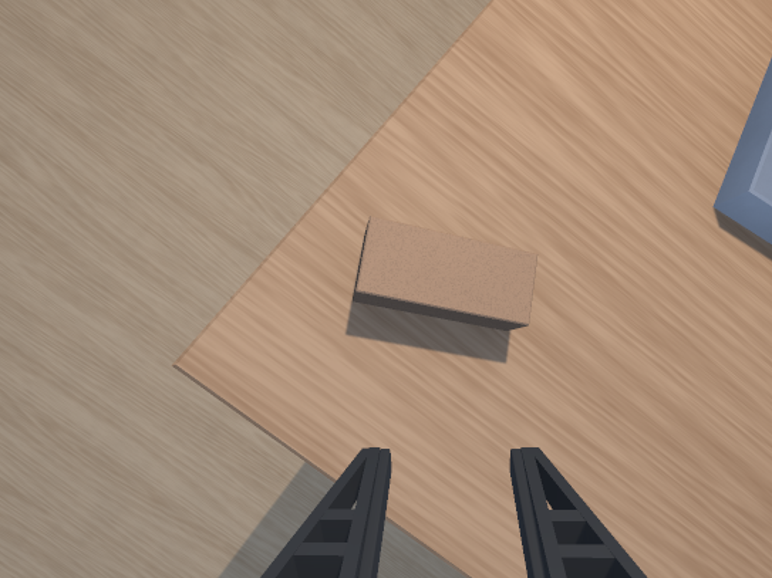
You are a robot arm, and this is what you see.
Depth-wise, along the approach, the box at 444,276 lies in front of the fingers by 136 millimetres.
The depth of the point at 757,186 is 321 millimetres.
Looking through the camera, the point at 647,230 is about 302 millimetres away.
The Euclidean distance from the gripper fingertips to the point at 548,337 is 182 millimetres.
Looking through the wrist camera, the vertical separation between the gripper's forward line and the point at 757,186 is 15 millimetres up.
The lateral correction needed for the point at 647,230 is to the right.
The TCP must translate sideways to align with the point at 757,186, by 210 millimetres to the right.
